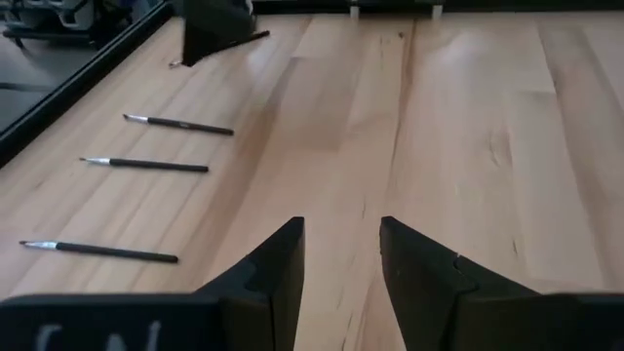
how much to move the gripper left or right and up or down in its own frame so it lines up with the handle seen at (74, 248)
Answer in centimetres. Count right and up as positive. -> (-20.0, -8.0)
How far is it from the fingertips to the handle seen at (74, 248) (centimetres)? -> 24.4
